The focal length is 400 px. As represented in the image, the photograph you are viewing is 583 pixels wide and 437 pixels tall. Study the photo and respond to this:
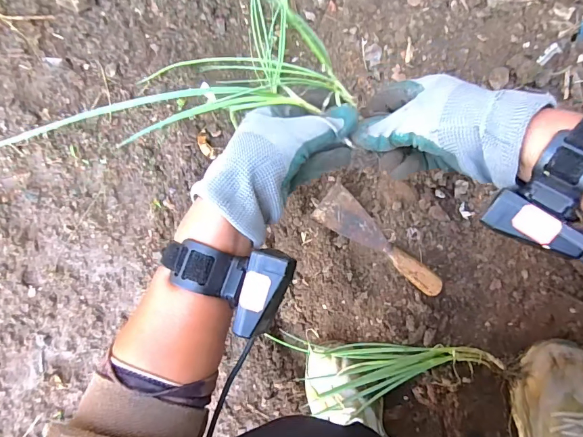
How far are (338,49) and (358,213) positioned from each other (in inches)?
8.95

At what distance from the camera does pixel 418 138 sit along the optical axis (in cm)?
32.8

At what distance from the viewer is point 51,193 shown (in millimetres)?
634

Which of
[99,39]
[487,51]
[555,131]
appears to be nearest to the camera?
[555,131]

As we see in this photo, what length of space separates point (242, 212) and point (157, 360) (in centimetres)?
12.4

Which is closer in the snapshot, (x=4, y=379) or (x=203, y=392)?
(x=203, y=392)

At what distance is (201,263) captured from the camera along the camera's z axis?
295 millimetres

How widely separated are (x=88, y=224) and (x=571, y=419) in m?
0.717

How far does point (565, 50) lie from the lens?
501 millimetres

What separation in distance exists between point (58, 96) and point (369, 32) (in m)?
0.474

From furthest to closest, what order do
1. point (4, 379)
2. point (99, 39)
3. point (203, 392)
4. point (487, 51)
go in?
1. point (4, 379)
2. point (99, 39)
3. point (487, 51)
4. point (203, 392)

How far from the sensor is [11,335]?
662 millimetres

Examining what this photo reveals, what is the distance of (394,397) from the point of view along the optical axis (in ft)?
1.896

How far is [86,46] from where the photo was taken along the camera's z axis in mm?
609

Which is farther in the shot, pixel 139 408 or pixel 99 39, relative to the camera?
pixel 99 39

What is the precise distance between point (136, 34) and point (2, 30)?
0.201m

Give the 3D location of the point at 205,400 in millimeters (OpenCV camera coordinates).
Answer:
(-70, 149, 321)

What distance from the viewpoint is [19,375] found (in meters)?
0.672

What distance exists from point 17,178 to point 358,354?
0.587m

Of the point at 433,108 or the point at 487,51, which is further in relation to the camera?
the point at 487,51

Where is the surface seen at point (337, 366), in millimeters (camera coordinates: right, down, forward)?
(63, 202, 533)

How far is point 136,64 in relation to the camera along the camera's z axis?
60.6 centimetres

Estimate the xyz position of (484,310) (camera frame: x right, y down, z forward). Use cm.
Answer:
(26.1, 12.5, 53.1)
